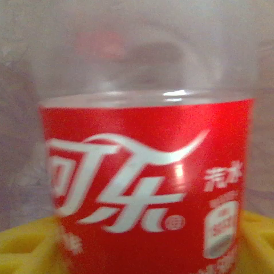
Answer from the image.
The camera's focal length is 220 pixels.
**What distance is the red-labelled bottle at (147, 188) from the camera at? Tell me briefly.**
The camera is 5.3 centimeters from the red-labelled bottle at (147, 188).

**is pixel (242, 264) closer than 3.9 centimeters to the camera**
nope

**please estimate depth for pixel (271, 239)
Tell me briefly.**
Around 6.7 centimeters.

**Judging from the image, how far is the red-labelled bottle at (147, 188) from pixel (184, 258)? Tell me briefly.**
Just about 2.2 centimeters.

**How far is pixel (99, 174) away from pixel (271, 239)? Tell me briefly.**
Just about 5.7 centimeters.

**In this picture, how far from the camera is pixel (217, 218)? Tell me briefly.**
Approximately 5.9 centimeters.

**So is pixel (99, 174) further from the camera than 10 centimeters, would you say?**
nope

